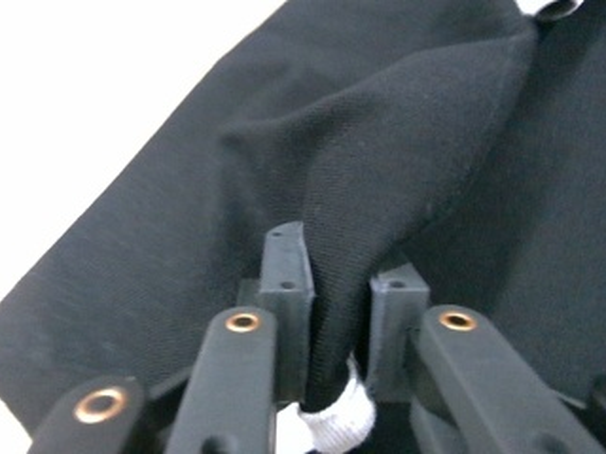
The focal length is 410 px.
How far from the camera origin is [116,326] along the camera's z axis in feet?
0.516

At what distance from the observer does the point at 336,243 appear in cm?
9.2

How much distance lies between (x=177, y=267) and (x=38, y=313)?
0.058 m

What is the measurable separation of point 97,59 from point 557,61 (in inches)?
10.11

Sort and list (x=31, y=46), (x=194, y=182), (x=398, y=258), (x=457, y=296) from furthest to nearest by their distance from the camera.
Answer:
(x=31, y=46)
(x=194, y=182)
(x=457, y=296)
(x=398, y=258)

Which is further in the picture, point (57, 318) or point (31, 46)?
point (31, 46)

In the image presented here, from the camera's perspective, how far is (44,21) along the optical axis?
309 mm

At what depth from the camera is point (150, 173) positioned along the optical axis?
19.0 cm

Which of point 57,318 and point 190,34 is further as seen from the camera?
point 190,34

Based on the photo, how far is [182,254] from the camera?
16.9 centimetres

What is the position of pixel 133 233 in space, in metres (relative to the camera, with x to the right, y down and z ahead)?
(-0.074, 0.003, 0.176)

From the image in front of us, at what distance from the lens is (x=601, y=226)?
14.3 cm

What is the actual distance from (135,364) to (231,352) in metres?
0.098

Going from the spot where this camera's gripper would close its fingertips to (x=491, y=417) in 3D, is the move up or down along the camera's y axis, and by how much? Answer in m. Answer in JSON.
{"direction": "down", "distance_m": 0.021}

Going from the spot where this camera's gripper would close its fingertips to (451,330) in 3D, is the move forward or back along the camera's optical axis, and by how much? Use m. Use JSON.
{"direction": "back", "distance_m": 0.042}

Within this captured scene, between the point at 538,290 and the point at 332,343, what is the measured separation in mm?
90

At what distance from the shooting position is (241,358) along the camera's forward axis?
0.207ft

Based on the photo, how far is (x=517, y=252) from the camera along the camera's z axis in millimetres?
148

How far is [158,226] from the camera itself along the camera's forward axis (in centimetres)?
17.6

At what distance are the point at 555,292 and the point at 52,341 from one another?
0.182 meters

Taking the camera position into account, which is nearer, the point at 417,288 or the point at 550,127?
the point at 417,288

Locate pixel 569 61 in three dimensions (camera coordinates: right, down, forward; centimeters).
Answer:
(11.4, -7.1, 17.9)

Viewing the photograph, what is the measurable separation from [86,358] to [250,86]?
141 mm

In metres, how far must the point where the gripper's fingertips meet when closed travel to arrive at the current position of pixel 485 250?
0.073

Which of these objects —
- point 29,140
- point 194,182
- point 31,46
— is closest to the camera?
point 194,182

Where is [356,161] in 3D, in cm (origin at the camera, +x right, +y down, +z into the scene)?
(1.3, -1.6, 9.9)

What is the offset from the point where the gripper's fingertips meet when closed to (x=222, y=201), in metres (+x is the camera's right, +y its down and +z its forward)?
(-0.041, -0.013, 0.059)
